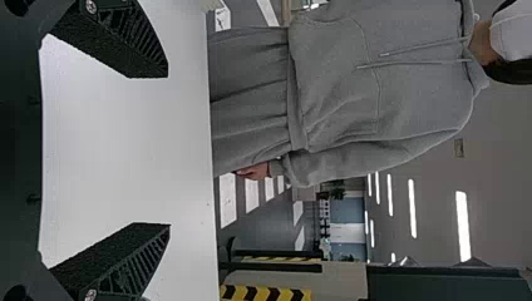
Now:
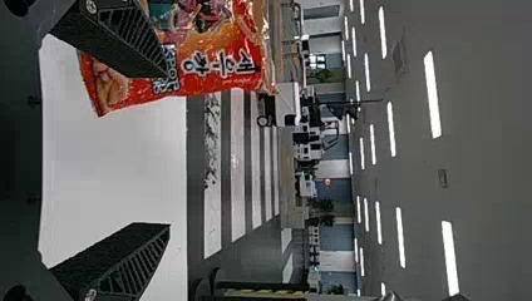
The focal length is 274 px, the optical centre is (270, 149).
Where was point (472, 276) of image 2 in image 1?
[485, 244]
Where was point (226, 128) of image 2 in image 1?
hidden
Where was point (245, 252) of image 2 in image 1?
[259, 223]
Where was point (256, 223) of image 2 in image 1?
[269, 196]
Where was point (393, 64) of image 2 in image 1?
hidden
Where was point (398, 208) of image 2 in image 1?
[410, 181]
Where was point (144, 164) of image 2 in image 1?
[173, 118]
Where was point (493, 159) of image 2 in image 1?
[515, 127]
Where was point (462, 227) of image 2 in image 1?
[477, 197]
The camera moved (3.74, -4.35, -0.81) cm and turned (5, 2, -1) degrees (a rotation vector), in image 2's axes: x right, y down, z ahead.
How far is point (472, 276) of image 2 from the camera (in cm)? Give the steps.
Same point in image 1: (485, 244)
Lens distortion: small
Without the rotation = (485, 244) rotated by (-5, -2, 1) degrees = (475, 272)
Shift in y = 272 - 276 = -4 px, too small to triangulate
Depth ≈ 307.7 cm
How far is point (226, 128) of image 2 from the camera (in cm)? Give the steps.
Same point in image 1: hidden, so can't triangulate
Depth ≈ 310.5 cm
